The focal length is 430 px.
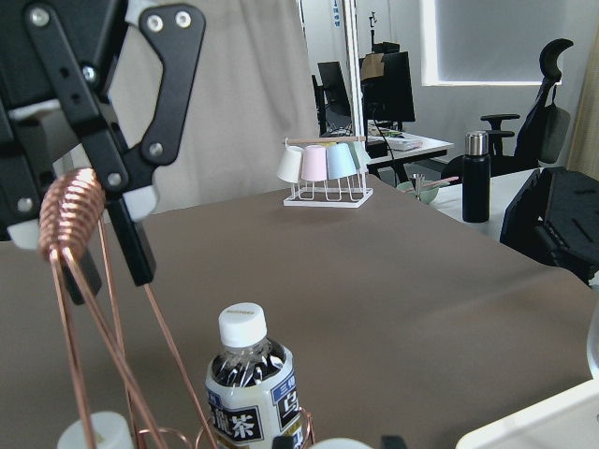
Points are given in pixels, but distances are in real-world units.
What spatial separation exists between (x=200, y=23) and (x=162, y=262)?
2.828 ft

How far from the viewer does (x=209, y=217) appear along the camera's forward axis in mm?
1232

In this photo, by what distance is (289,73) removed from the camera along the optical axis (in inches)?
74.39

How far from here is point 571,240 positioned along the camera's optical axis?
2.489ft

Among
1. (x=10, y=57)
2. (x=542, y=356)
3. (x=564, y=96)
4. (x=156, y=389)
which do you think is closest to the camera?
(x=10, y=57)

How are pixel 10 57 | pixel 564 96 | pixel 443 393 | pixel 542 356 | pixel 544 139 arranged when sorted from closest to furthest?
pixel 10 57
pixel 443 393
pixel 542 356
pixel 544 139
pixel 564 96

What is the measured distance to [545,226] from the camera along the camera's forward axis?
775 millimetres

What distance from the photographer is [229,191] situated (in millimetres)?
1987

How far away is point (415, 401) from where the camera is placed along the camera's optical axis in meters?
0.481

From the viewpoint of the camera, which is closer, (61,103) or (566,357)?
(61,103)

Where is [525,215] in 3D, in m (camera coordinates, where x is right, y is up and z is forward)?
(0.447, 0.015, 0.861)

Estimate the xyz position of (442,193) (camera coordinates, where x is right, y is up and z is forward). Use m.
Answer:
(0.476, 0.101, 1.456)

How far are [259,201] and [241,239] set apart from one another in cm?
30.9

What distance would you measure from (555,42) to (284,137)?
1678 millimetres

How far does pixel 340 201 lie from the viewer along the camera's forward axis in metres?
1.193

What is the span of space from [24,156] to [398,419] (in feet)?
1.425

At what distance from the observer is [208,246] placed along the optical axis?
3.332 ft

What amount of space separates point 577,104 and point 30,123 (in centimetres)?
309.8

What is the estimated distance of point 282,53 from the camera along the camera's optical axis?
6.102 feet

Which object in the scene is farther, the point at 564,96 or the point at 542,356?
the point at 564,96

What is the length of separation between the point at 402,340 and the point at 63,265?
1.658ft

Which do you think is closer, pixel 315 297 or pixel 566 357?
pixel 566 357

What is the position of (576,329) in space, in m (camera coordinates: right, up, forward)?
(0.357, -0.138, 0.559)
